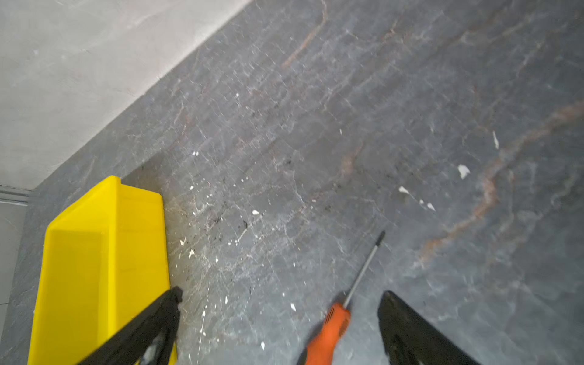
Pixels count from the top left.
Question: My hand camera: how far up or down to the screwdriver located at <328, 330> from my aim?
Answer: 96 millimeters down

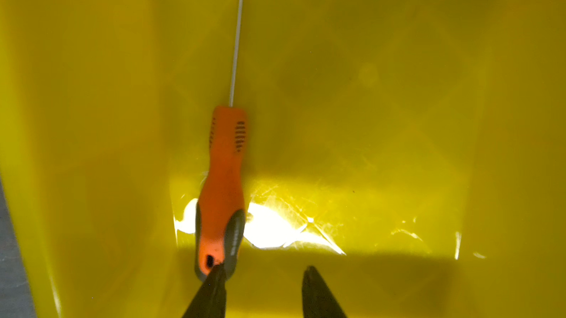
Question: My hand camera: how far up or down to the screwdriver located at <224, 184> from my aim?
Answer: 11 millimeters up

